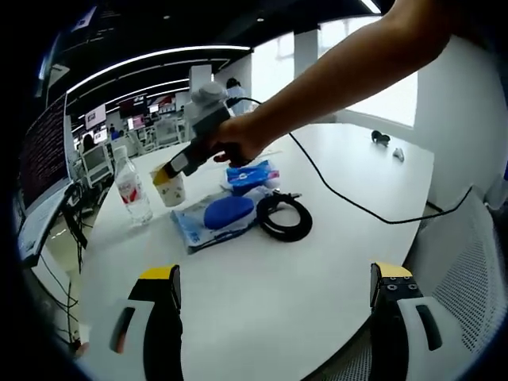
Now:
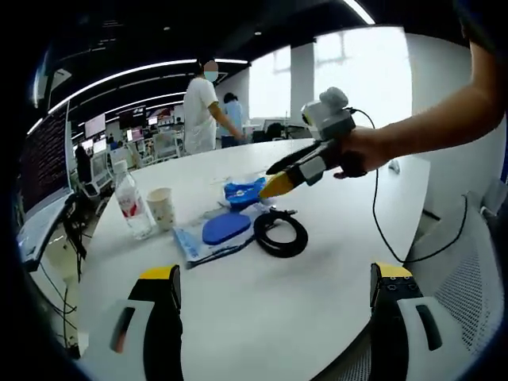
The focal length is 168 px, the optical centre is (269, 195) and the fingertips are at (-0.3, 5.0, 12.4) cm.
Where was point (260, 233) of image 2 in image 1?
[263, 216]
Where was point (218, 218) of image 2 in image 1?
[220, 202]
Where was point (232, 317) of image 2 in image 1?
[234, 305]
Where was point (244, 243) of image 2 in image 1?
[246, 227]
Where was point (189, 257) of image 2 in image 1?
[190, 242]
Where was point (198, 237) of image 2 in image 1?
[199, 221]
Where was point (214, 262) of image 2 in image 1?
[216, 246]
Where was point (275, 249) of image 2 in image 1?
[278, 233]
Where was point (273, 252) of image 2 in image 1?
[277, 235]
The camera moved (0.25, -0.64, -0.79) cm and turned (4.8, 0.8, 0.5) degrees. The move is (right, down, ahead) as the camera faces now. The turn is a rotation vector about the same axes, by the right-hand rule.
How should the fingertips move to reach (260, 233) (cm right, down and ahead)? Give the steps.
Match in image 1: (263, 216)
Lens distortion: small
Corrected for the turn = (263, 216) rotated by (-4.8, -0.8, -0.5) degrees = (261, 231)
Parallax in y = 231 - 233 = -2 px, too small to triangulate
Depth by eye ≈ 30.8 cm
Right of the camera ≈ -1.8 cm
Down from the camera ≈ 7.1 cm
From the fingertips = (right, down, depth) - fingertips = (-1.8, 7.1, 30.8) - (-0.3, 5.0, 12.4) = (-1.5, 2.1, 18.4) cm
Between the fingers? no
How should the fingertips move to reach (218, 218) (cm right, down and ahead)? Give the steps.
Match in image 1: (220, 202)
Lens distortion: small
Corrected for the turn = (220, 202) rotated by (-4.8, -0.8, -0.5) degrees = (217, 217)
Parallax in x = 217 - 218 = -1 px, too small to triangulate
Depth by eye ≈ 35.7 cm
Right of the camera ≈ -11.3 cm
Down from the camera ≈ 5.1 cm
From the fingertips = (right, down, depth) - fingertips = (-11.3, 5.1, 35.7) - (-0.3, 5.0, 12.4) = (-11.0, 0.1, 23.3) cm
Between the fingers? no
